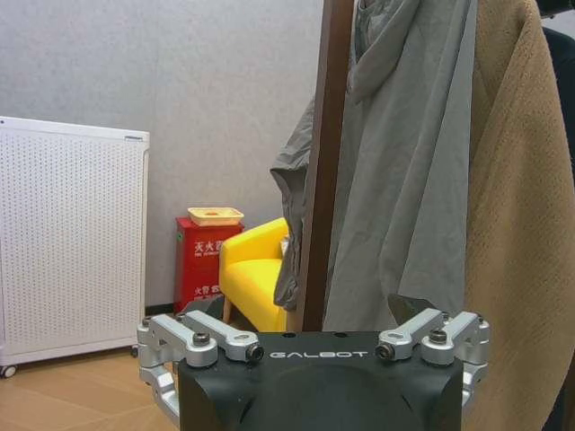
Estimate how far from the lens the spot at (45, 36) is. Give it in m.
1.427 metres.

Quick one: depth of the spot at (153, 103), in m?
1.677 metres.

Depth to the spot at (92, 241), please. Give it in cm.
135.6 centimetres.

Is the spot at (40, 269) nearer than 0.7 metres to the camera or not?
No.

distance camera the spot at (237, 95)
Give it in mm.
1886 millimetres.

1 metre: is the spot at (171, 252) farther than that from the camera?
Yes.

